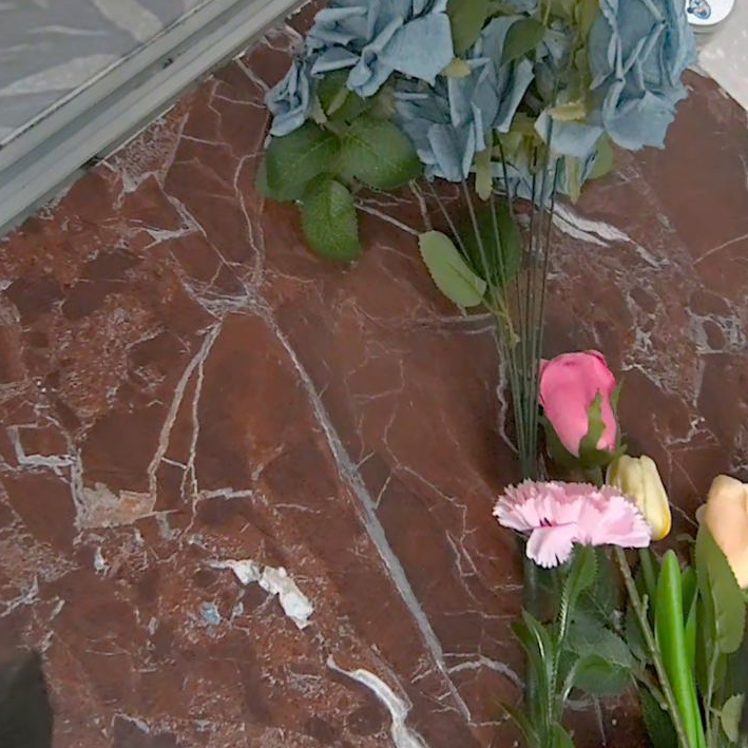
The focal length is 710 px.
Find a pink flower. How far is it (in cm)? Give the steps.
Location: (566, 517)
Endpoints: (517, 529), (634, 503)
Apparent span = √((634 - 517)² + (529 - 503)²) = 120 px
True span ≈ 5.6 cm
Depth = focal length · true span / apparent span = 710 · 5.6 / 120 = 33.1 cm
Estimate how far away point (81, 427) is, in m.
0.345
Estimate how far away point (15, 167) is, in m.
0.421
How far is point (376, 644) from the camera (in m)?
0.353
